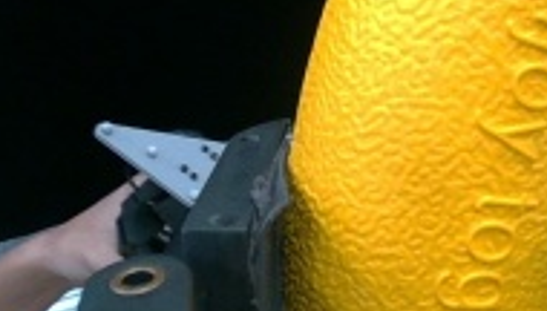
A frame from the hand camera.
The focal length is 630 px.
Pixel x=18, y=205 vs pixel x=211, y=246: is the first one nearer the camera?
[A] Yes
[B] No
B
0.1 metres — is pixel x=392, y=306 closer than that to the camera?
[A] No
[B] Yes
B
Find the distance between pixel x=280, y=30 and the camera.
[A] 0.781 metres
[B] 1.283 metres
B
